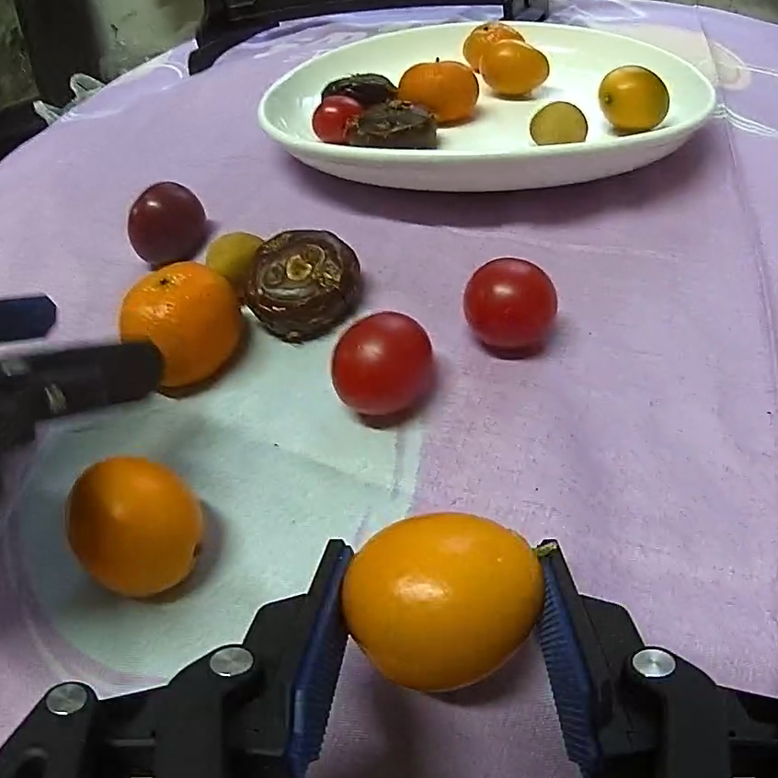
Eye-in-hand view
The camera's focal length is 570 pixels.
Operator: Reading the picture as a north-up map, is the orange @ (443, 592) further south than the red tomato @ (383, 369)?
Robot: yes
Operator: A caption banner slides in from one edge of the photo. From which edge, top or bottom, must it come to cover the yellow-orange tomato @ (443, 86) before the red tomato @ (383, 369)?
Robot: top
